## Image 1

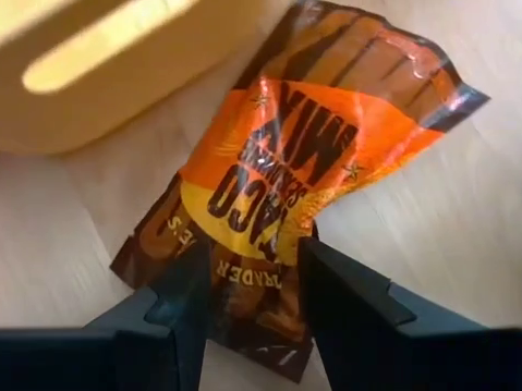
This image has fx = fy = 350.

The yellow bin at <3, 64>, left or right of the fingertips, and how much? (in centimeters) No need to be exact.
Probably 5 cm to the left.

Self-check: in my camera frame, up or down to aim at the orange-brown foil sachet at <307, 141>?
Nudge it up.

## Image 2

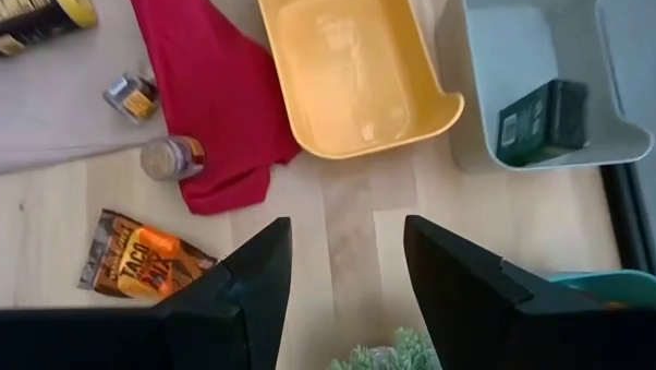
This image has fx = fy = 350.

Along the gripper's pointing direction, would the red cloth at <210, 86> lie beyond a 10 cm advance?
yes

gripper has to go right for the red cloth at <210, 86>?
no

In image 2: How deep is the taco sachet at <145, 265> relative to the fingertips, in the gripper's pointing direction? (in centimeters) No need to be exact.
About 18 cm, forward only.

